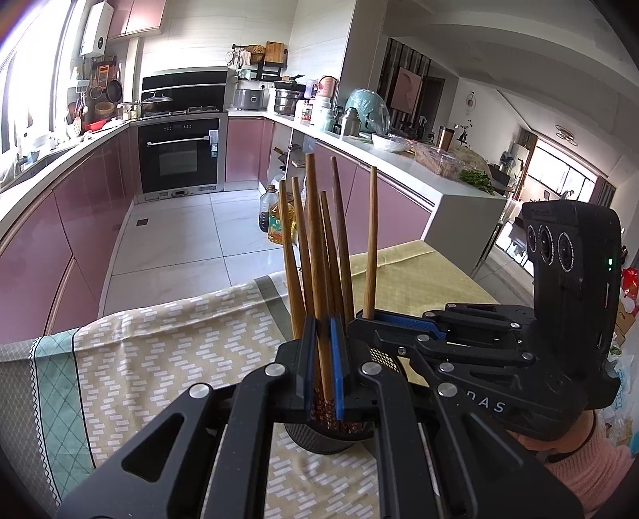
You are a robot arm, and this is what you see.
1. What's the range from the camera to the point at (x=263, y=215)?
Roughly 1.73m
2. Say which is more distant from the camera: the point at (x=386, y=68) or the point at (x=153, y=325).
The point at (x=386, y=68)
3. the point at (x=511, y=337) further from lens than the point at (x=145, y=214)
No
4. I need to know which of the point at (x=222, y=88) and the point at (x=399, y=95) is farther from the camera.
The point at (x=399, y=95)
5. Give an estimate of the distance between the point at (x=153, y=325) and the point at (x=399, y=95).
Roughly 3.84m
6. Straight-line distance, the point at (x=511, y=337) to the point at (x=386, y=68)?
Roughly 3.72m
